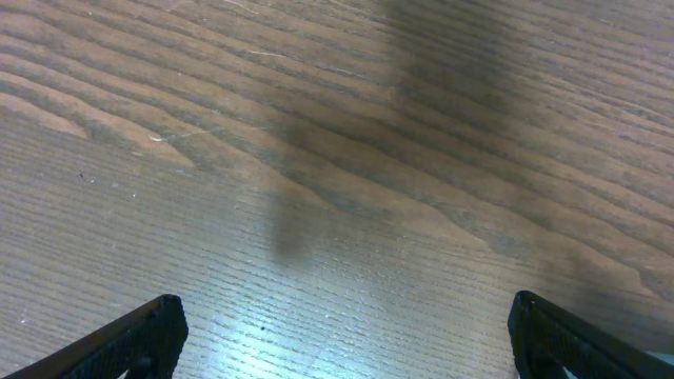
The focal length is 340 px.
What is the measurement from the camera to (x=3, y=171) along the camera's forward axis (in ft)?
0.598

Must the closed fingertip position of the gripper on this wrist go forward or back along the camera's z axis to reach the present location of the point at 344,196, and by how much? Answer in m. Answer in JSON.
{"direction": "forward", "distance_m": 0.086}

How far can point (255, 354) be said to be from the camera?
177 millimetres

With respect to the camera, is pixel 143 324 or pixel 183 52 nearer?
pixel 143 324

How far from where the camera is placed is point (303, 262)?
0.179m

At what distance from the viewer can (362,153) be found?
7.17 inches

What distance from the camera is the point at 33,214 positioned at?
0.594 ft

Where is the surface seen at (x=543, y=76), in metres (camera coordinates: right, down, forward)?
(0.111, -0.062, 0.184)

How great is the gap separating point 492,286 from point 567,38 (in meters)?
0.141

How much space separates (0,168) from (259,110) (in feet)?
0.469

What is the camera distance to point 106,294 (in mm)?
179

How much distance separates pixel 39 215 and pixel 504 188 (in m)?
0.249

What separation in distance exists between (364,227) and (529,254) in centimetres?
8.8

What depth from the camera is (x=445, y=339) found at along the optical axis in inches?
6.98

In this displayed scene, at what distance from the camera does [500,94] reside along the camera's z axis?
0.602 ft

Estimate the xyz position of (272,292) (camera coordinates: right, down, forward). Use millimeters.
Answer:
(-35, 53, 179)

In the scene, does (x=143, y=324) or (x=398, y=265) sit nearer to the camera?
(x=143, y=324)

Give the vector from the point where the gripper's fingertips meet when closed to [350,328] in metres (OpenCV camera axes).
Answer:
(0.007, 0.039, 0.082)

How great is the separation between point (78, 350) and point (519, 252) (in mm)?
185

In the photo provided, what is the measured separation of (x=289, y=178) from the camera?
0.596 ft

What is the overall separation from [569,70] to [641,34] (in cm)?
4.5

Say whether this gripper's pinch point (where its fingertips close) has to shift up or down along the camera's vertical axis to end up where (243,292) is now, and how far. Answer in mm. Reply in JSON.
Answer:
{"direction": "down", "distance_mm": 20}

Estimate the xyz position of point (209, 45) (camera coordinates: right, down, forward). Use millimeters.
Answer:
(-71, -79, 185)

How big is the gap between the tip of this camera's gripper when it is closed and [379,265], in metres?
0.087
